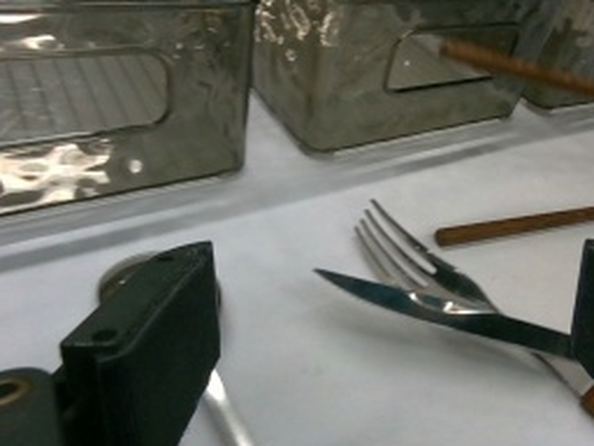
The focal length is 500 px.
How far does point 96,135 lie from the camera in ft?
0.605

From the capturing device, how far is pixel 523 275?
0.201m

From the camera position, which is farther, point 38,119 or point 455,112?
point 455,112

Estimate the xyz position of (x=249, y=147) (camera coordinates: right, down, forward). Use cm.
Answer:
(-2.2, -3.6, 24.4)

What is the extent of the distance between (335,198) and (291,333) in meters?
0.075

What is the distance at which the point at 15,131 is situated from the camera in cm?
21.6

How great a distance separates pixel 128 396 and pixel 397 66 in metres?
0.199

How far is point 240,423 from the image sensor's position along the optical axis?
0.144 metres

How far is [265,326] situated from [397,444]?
5.7 centimetres

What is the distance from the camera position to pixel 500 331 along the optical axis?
159 millimetres

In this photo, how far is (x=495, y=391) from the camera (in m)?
0.159

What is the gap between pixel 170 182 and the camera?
0.213m

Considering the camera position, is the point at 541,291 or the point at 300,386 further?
the point at 541,291

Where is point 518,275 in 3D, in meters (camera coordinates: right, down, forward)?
(0.093, 0.022, 0.201)

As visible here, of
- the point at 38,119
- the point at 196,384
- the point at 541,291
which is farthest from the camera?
the point at 38,119

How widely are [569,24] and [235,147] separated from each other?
21.0 cm

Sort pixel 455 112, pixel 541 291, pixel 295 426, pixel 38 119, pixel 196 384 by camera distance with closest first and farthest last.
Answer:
pixel 196 384 < pixel 295 426 < pixel 541 291 < pixel 38 119 < pixel 455 112

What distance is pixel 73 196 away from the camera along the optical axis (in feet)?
0.643

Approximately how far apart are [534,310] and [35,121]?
0.216 metres

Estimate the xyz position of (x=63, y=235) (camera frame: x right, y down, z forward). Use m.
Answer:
(-0.083, 0.005, 0.190)

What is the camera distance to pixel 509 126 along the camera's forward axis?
0.295 metres

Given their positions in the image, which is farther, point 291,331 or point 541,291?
point 541,291

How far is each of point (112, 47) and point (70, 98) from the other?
8.0 cm
